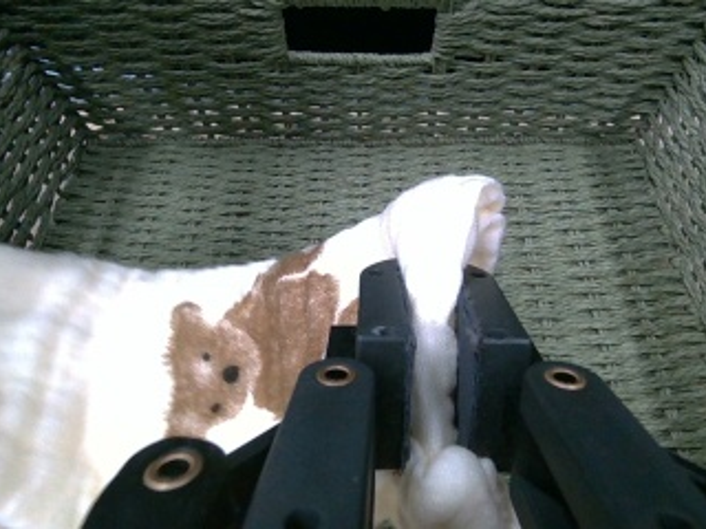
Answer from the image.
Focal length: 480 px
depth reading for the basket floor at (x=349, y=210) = 0.30 m
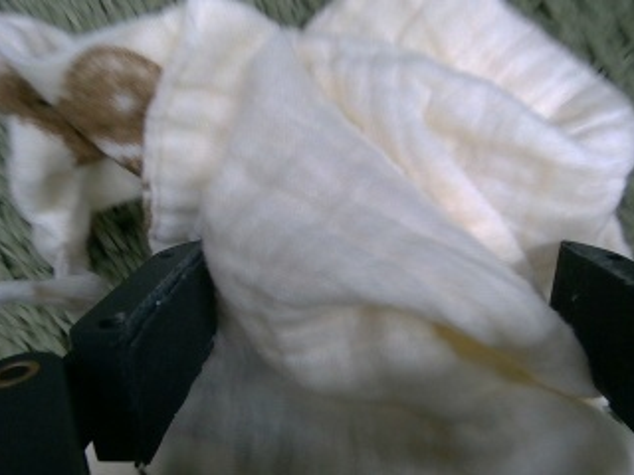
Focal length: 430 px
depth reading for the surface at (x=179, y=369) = 0.08 m
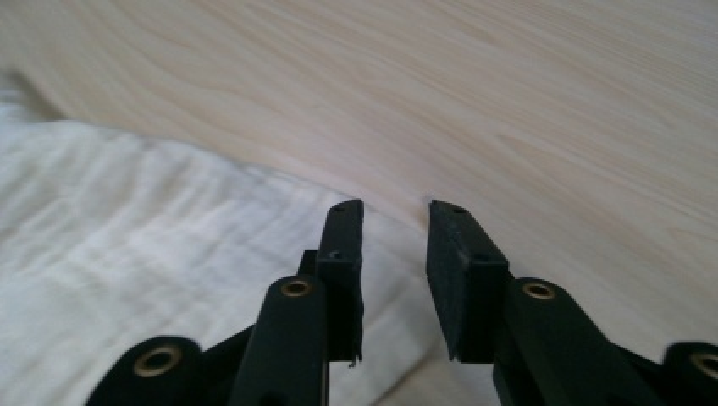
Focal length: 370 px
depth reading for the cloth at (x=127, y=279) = 0.14 m
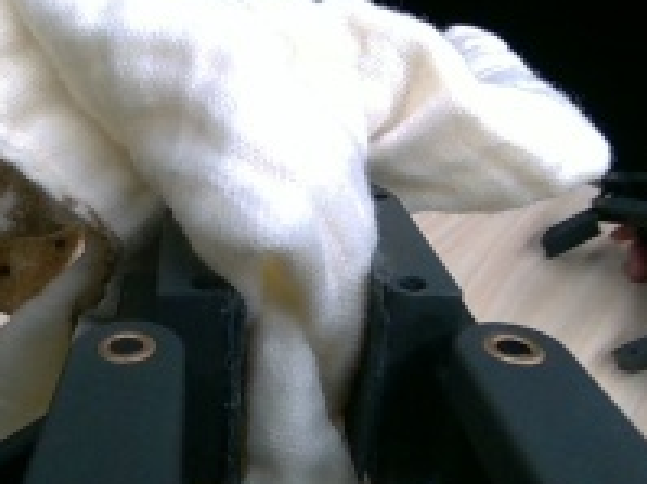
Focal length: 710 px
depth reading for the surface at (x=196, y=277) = 0.08 m
